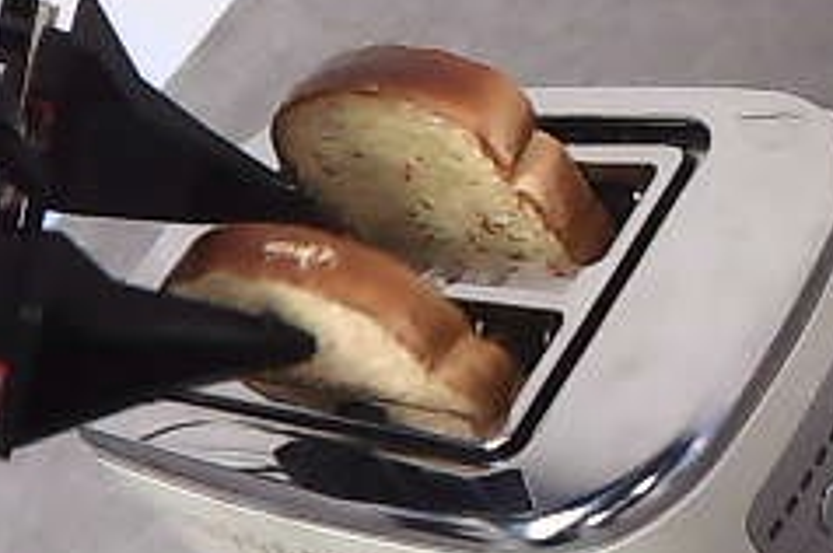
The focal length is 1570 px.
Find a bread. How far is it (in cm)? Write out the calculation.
Pixel: (397, 348)
Endpoints: (173, 271), (515, 385)
Span in the image = √((515 - 173)² + (385 - 271)²) = 360 px
Real span ≈ 9.9 cm
Distance = focal length · real span / span in the image = 1570 · 9.9 / 360 = 43.2 cm
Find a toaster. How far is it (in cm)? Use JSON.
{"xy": [740, 481], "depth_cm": 36.5}
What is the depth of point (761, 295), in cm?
37.3
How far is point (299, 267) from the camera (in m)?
0.404
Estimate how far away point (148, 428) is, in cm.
47.3
